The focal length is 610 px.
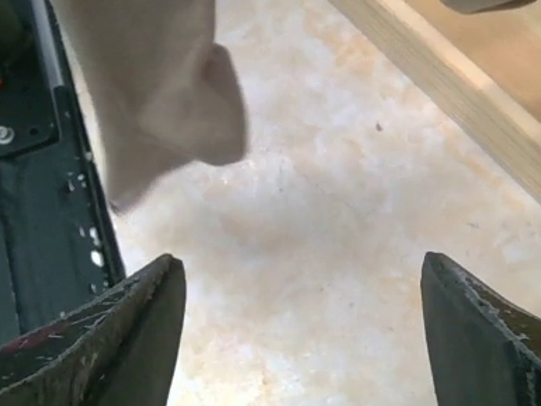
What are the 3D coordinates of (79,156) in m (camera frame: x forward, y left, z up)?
(0.458, 0.139, 0.034)

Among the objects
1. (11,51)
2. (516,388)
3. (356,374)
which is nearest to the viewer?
(516,388)

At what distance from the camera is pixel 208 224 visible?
0.427 metres

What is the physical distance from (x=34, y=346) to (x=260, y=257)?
1.059 ft

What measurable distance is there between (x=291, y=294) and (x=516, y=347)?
1.046ft

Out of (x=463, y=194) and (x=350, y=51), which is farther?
(x=350, y=51)

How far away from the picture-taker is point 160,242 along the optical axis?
1.402ft

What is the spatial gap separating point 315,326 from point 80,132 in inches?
8.98

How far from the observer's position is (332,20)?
1.550 ft

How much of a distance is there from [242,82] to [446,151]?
0.161m

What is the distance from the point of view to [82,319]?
4.03 inches

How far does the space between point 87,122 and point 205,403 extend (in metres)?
0.227

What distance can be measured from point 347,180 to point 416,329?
0.112 meters

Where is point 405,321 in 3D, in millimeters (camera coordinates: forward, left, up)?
(385, -87, -75)

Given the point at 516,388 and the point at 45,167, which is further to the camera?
the point at 45,167

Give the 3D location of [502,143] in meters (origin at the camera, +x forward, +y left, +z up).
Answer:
(0.390, -0.154, 0.039)

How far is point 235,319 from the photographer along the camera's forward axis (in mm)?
402

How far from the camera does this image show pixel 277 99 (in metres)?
0.455

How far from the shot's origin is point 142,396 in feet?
0.375

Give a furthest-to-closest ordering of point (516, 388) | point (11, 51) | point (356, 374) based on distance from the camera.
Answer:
point (11, 51), point (356, 374), point (516, 388)

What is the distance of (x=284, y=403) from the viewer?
37.9 cm

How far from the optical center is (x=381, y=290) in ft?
1.294

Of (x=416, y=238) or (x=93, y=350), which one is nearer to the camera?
(x=93, y=350)
